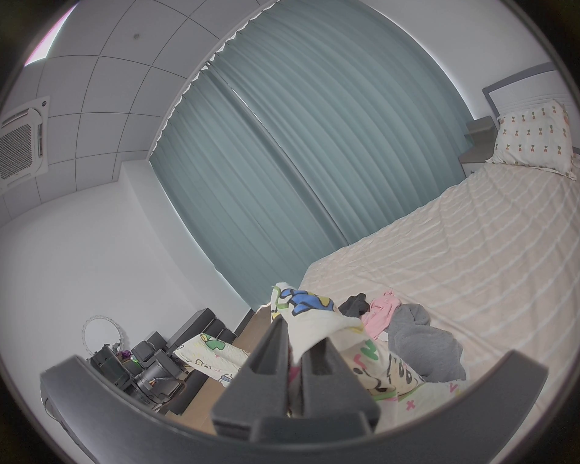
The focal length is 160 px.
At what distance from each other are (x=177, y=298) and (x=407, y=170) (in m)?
2.879

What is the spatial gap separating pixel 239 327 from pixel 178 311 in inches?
32.52

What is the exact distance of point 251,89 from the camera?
114.9 centimetres

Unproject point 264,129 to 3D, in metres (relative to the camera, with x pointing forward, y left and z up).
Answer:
(1.265, 0.234, 0.923)

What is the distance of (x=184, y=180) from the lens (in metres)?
1.742

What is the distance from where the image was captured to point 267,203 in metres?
1.546

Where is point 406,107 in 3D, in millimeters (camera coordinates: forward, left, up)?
(871, -943, 1005)

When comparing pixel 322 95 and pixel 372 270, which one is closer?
pixel 372 270

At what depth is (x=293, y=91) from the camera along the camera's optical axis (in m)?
1.080

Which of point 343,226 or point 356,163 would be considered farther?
point 343,226

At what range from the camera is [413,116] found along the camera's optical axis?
2.894 ft

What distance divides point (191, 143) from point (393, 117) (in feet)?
6.888

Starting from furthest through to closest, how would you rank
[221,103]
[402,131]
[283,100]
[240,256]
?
[240,256] → [221,103] → [283,100] → [402,131]

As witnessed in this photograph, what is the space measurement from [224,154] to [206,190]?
0.500m

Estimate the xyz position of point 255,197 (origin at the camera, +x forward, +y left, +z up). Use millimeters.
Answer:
(1559, 349, 353)

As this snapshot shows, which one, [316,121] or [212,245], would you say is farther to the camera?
[212,245]

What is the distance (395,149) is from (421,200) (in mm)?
485

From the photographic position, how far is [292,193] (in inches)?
56.16

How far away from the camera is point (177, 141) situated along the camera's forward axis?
1575 mm

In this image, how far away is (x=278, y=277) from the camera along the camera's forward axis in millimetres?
1873

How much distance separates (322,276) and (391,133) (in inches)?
48.89

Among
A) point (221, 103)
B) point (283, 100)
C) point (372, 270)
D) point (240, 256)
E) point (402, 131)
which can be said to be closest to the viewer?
point (372, 270)

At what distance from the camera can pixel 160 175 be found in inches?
72.50
